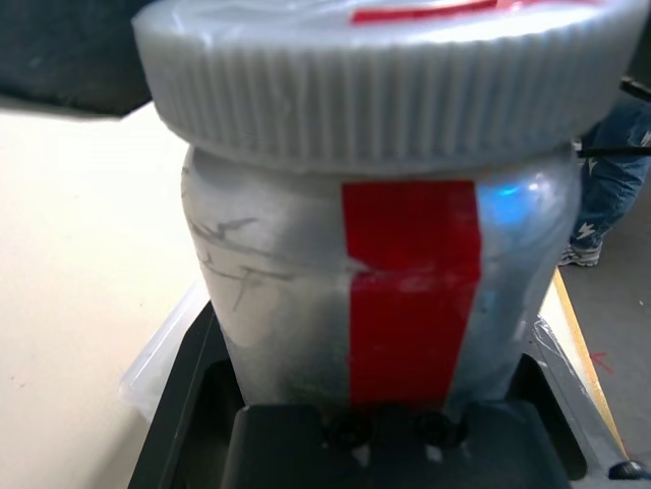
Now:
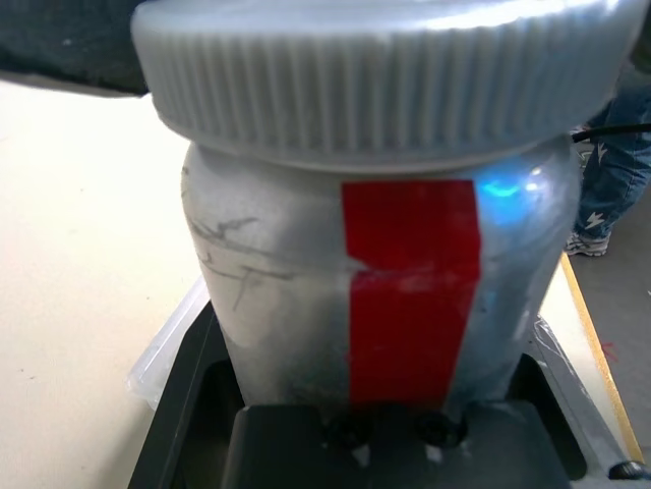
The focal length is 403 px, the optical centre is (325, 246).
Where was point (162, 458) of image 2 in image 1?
on the gripper
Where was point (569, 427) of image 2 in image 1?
on the gripper
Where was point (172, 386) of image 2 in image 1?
on the gripper
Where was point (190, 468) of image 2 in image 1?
on the gripper
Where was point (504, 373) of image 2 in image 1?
on the gripper
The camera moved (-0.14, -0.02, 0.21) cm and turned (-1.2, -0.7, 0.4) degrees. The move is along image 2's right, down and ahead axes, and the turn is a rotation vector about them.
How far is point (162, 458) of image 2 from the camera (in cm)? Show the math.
Same point in image 1: it moves with the camera, so can't triangulate
Estimated depth ≈ 6.7 cm
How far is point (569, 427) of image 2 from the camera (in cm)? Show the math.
Same point in image 1: it moves with the camera, so can't triangulate
Estimated depth ≈ 6.9 cm
